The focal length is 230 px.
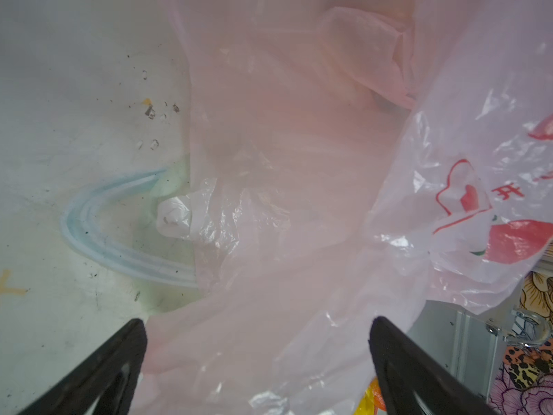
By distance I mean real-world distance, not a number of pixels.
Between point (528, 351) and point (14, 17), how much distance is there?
1.095 m

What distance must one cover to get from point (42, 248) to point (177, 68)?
151 mm

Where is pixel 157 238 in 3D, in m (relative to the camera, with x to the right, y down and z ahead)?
(-0.099, 0.023, 0.186)

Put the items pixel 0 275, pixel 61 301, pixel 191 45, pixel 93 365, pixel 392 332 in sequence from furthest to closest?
1. pixel 191 45
2. pixel 61 301
3. pixel 0 275
4. pixel 392 332
5. pixel 93 365

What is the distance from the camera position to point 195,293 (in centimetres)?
21.6

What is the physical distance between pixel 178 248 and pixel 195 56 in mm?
149

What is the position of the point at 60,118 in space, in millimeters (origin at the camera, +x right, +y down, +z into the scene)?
(-137, -52, 135)

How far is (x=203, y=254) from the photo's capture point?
0.698 ft

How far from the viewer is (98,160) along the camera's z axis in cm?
15.1

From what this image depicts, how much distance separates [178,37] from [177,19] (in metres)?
0.012

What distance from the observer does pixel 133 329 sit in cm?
8.1

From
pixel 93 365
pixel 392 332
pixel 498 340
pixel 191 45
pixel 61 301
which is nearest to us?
pixel 93 365

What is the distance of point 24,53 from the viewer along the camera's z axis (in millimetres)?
120

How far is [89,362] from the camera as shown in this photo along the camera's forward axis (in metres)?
0.064

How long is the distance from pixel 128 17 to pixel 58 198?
123 millimetres

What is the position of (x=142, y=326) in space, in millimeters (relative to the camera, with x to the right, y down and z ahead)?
(-52, 43, 87)

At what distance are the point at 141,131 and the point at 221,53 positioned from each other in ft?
0.296

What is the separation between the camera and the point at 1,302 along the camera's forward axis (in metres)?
0.133

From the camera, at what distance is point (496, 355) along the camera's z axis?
41.3 centimetres

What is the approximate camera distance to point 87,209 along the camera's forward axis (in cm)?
15.2

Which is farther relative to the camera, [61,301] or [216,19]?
[216,19]

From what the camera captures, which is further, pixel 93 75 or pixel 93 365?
pixel 93 75

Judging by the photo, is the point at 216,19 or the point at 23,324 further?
the point at 216,19
